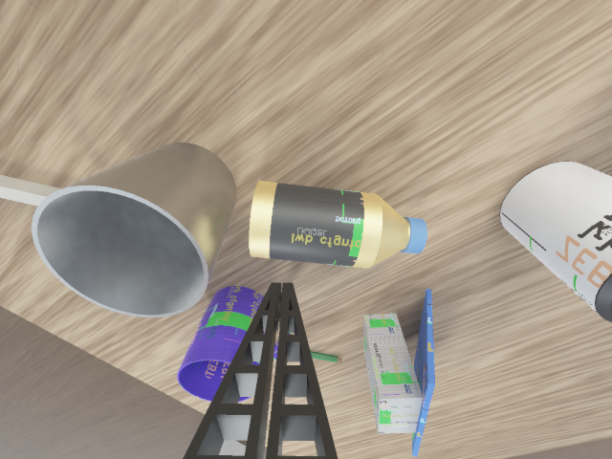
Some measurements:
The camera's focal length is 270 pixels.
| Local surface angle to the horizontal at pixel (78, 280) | 88° |
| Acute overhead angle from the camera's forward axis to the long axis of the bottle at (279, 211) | 86° |
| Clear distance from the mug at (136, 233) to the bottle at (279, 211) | 1.8 cm |
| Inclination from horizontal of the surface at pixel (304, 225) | 30° |
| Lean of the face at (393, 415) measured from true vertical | 90° |
